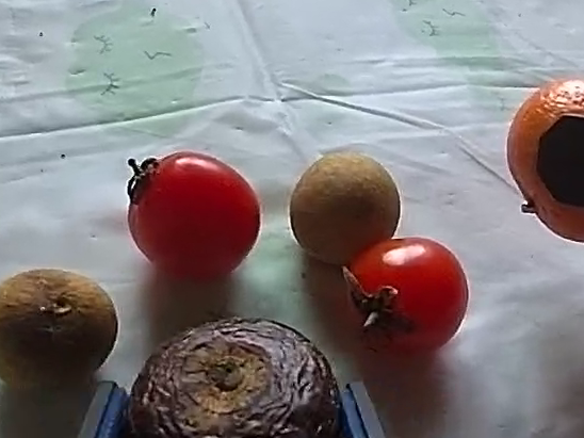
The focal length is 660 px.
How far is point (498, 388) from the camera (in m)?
0.138
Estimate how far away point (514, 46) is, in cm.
23.0
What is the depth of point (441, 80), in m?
0.209
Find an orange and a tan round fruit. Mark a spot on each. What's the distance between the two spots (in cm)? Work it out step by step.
Orange: pixel (555, 99), depth ≈ 13.2 cm
Tan round fruit: pixel (47, 326), depth ≈ 11.7 cm
Gap in the image plane ≈ 11.7 cm
Depth gap = 13.2 − 11.7 = 1.5 cm
Distance = √(gap in the image plane² + depth gap²) = √(11.7² + 1.5²) = 11.8 cm
